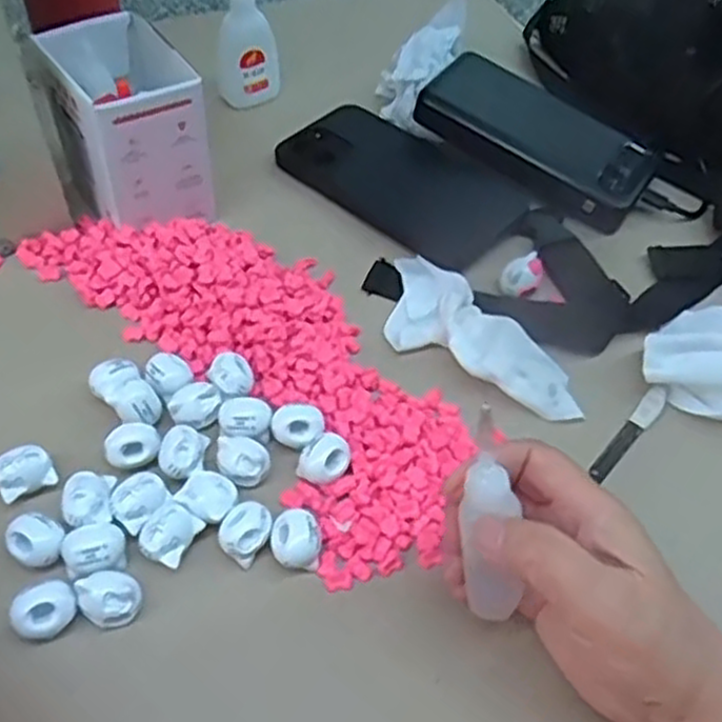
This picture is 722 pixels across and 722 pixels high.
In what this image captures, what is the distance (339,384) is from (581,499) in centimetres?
15.1

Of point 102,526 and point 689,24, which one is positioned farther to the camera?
point 689,24

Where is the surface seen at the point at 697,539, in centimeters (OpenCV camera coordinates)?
(16.0, 8.5, 37.4)

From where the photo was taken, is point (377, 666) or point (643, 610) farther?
point (377, 666)

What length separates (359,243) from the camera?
1.599 feet

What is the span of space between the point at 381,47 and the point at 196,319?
1.319ft

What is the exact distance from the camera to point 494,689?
12.72 inches

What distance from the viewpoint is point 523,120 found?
509 millimetres

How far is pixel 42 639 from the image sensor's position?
31.7cm

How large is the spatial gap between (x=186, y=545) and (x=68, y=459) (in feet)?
0.298

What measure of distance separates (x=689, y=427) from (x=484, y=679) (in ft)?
0.571

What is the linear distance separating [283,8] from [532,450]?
537 millimetres

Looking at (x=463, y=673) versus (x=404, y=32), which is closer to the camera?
(x=463, y=673)

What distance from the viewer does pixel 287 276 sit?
45.2 centimetres

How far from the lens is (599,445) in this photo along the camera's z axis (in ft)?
1.304

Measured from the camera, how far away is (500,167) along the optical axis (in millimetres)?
509

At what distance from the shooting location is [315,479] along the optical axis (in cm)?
36.7

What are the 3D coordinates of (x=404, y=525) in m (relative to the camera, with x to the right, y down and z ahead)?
(0.020, 0.076, 0.359)

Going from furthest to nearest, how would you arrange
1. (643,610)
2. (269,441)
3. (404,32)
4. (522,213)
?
(404,32), (522,213), (269,441), (643,610)

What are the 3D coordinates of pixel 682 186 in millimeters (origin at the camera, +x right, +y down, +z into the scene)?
(217, -118, 533)

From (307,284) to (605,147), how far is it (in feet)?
0.722

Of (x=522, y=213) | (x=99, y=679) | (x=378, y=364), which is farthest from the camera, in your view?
(x=522, y=213)

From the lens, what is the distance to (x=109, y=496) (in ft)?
1.159
